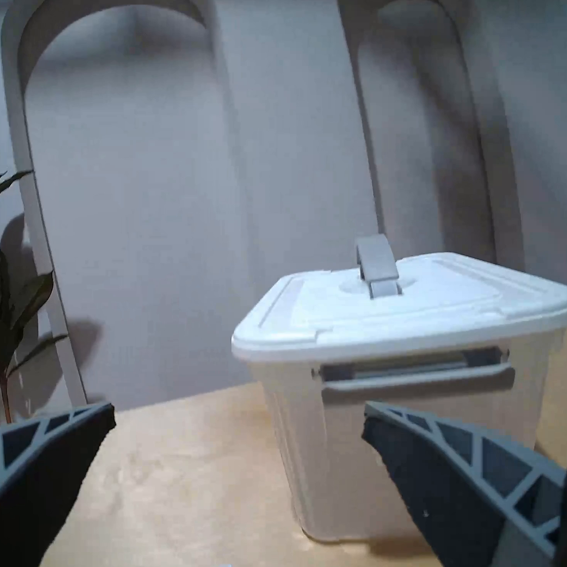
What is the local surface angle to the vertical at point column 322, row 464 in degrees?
8

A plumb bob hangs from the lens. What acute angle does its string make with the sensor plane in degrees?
8

